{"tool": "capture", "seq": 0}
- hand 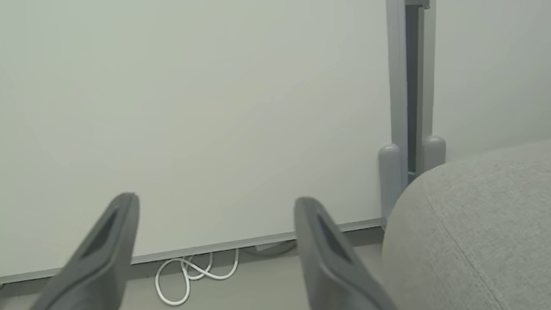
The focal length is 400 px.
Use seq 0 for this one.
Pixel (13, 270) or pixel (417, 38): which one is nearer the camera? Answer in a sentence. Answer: Between pixel (13, 270) and pixel (417, 38), the lens is nearest to pixel (417, 38).
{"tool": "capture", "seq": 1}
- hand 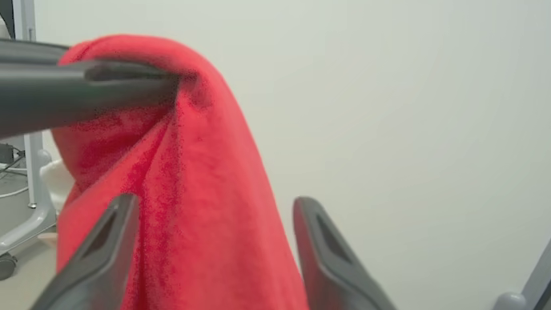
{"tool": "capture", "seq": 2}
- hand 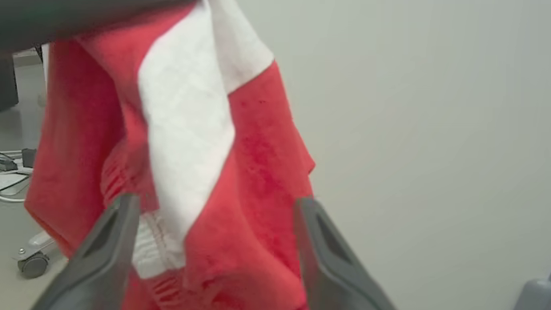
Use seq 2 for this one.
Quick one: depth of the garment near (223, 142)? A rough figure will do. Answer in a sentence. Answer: The camera sees the garment near (223, 142) at a depth of 12 cm.
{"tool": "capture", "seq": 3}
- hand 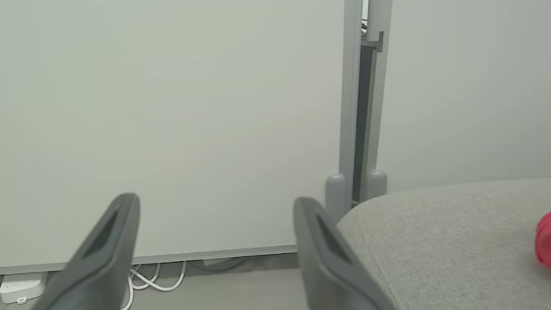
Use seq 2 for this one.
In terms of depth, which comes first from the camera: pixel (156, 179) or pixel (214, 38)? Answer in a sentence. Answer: Of pixel (214, 38) and pixel (156, 179), the one nearer the lens is pixel (156, 179).
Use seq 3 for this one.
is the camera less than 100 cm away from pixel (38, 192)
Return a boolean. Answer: True
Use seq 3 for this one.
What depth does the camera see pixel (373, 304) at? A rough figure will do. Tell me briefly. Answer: The z-distance from the camera to pixel (373, 304) is 7 cm.
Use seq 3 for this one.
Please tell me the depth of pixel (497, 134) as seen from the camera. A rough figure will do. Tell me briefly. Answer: Pixel (497, 134) lies at roughly 81 cm from the camera.
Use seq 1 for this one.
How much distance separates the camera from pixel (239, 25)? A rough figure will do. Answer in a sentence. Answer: From where the picture was taken, pixel (239, 25) is about 65 cm away.
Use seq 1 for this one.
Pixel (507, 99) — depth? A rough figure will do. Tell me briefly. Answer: Pixel (507, 99) lies at roughly 59 cm from the camera.
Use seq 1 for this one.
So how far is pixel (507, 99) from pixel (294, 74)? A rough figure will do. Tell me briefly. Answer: The 3D distance between pixel (507, 99) and pixel (294, 74) comes to 30 cm.
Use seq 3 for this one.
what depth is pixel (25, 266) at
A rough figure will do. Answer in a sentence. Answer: Relative to the camera, pixel (25, 266) sits at a depth of 80 cm.
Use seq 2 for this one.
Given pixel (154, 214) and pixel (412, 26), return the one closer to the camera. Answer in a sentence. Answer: Checking pixel (154, 214) against pixel (412, 26), the one with less depth is pixel (154, 214).
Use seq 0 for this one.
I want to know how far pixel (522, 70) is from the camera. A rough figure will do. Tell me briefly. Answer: The picture puts pixel (522, 70) at a depth of 74 cm.
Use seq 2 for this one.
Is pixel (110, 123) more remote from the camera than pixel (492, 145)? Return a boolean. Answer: False
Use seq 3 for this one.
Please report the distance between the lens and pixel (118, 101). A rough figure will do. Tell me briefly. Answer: The camera sees pixel (118, 101) at a depth of 70 cm.
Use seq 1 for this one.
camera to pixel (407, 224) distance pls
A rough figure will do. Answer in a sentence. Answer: As far as I can tell, pixel (407, 224) is 68 cm from the camera.
